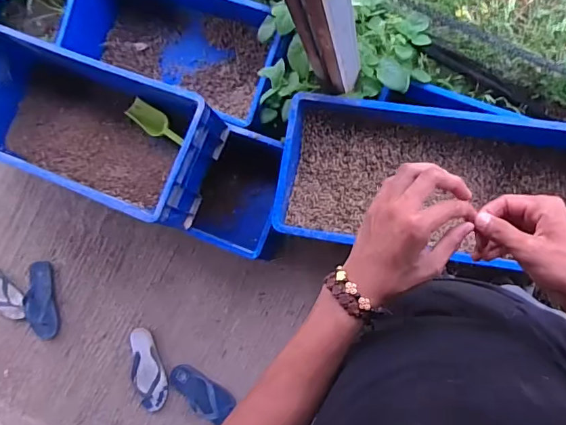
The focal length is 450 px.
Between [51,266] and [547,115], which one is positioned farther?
[51,266]

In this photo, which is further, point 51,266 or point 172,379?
point 51,266

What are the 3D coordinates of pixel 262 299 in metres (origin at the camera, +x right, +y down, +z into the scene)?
(-0.063, 0.285, 1.468)

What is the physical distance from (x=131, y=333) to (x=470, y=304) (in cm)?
127.4

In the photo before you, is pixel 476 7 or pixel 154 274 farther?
pixel 154 274

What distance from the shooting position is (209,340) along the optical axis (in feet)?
4.865

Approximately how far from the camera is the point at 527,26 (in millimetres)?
1219

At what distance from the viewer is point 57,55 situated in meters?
1.323

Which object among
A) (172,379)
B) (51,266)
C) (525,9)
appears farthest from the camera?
(51,266)

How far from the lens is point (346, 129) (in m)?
1.142

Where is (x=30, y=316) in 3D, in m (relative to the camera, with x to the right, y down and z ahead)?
(-0.840, 0.353, 1.602)

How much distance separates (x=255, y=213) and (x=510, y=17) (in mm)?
960

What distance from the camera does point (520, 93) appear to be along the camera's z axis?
1257 millimetres

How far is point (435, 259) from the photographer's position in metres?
0.403

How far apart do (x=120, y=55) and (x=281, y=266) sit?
90.2cm

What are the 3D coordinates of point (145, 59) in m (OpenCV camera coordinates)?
(-0.454, -0.511, 1.620)

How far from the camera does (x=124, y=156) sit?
1.394m

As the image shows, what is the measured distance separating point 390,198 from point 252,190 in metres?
1.130

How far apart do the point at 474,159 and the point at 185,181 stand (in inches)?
29.09

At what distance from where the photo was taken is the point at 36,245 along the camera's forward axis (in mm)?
1677

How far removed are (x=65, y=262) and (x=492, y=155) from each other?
139.2 centimetres

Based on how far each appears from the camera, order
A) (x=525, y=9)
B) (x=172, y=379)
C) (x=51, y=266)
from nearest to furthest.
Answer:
(x=525, y=9), (x=172, y=379), (x=51, y=266)

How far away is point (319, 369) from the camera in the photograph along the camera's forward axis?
395 millimetres
